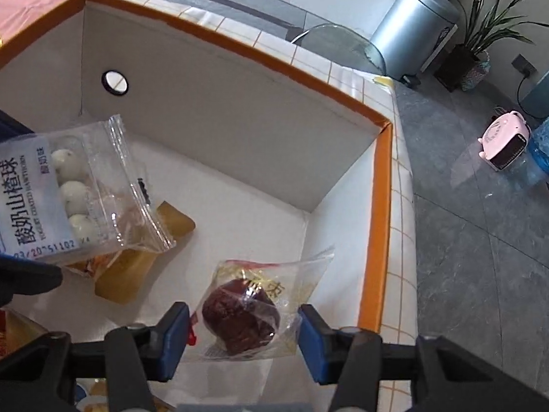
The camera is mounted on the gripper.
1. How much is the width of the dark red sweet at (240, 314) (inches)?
1
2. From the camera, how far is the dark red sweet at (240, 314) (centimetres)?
14
